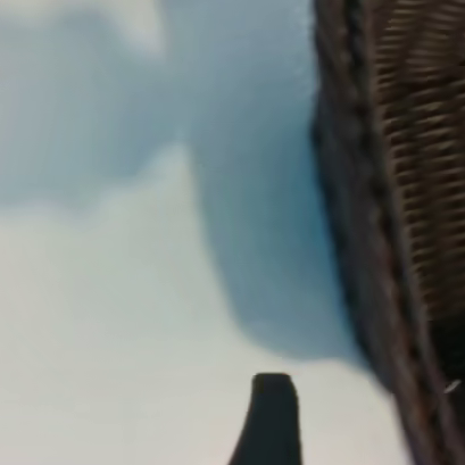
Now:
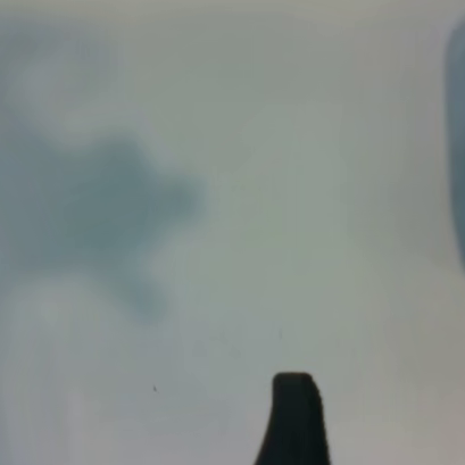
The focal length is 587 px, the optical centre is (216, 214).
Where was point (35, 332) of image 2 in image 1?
out of view
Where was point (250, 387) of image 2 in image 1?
out of view
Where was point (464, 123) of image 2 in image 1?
[249, 65]
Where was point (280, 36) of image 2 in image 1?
out of view
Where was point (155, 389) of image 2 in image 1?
out of view
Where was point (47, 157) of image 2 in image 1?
out of view
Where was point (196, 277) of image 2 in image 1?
out of view
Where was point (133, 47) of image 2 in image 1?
out of view
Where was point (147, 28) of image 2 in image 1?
out of view
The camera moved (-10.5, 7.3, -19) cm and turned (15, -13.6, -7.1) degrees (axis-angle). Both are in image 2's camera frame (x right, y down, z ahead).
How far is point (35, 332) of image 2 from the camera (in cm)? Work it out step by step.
Match in image 1: out of view, so can't triangulate
Estimated depth ≈ 36.8 cm
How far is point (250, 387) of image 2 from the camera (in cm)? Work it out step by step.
Match in image 1: out of view, so can't triangulate
Estimated depth ≈ 37.0 cm
